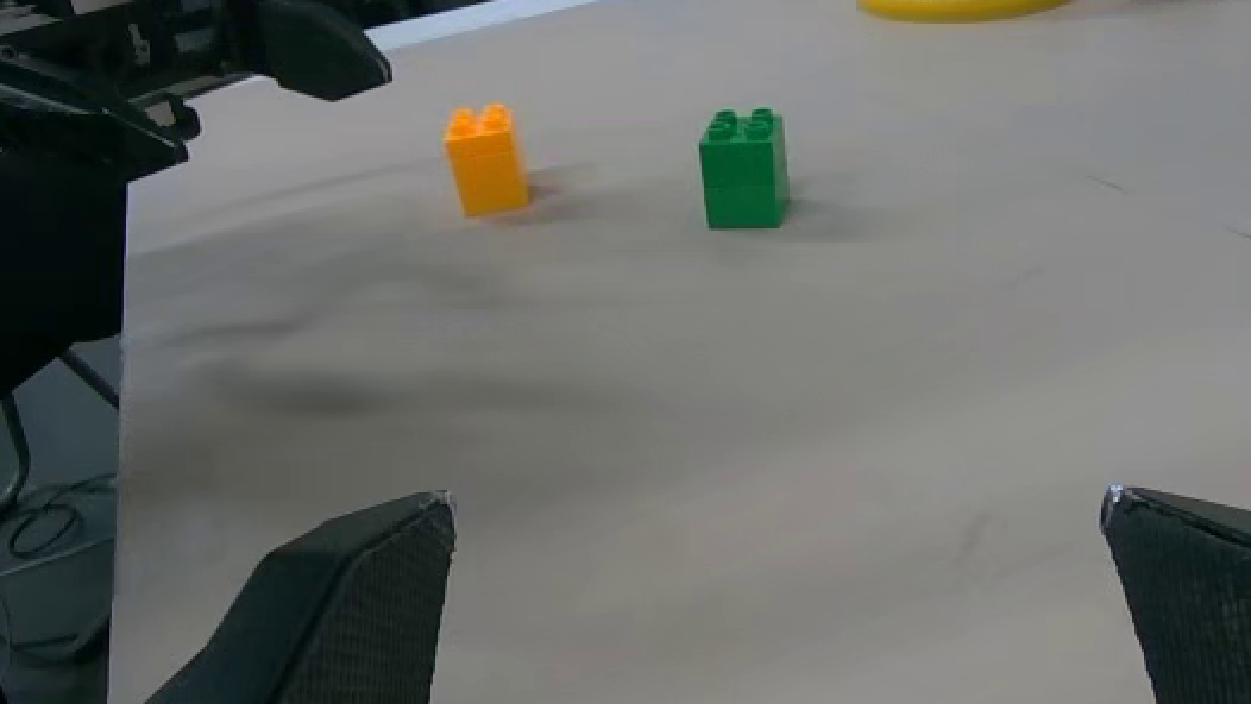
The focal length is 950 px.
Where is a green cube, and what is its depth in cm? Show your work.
Location: (747, 165)
Edges: (740, 114), (747, 230)
Span in the image = sqrt((747 - 740)**2 + (230 - 114)**2) = 116 px
Real span ~ 4.9 cm
Distance = focal length * real span / span in the image = 950 * 4.9 / 116 = 40.1 cm
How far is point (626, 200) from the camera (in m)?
0.43
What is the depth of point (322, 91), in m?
0.30
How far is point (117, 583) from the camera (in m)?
0.26
